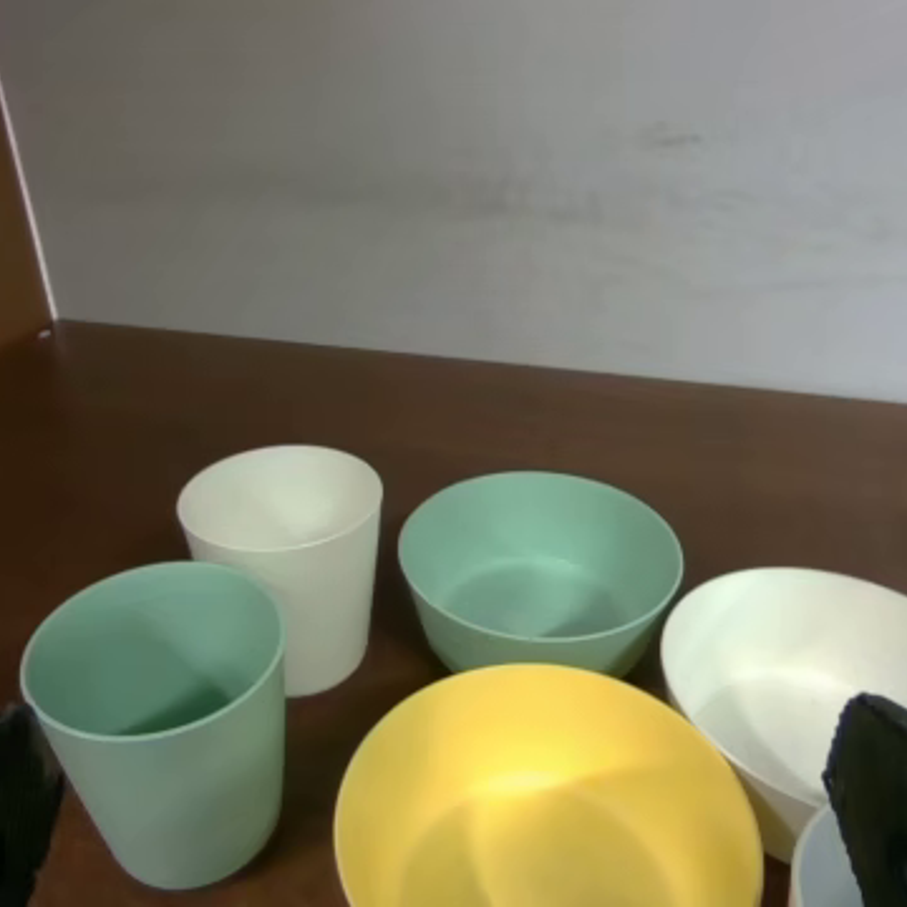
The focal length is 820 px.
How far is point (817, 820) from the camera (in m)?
0.188
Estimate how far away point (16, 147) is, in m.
0.672
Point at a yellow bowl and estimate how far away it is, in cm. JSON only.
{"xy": [535, 794], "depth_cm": 28.7}
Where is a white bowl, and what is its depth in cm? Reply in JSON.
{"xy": [787, 641], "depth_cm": 34.1}
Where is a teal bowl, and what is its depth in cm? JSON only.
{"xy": [540, 558], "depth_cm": 40.9}
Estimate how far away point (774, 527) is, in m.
0.442
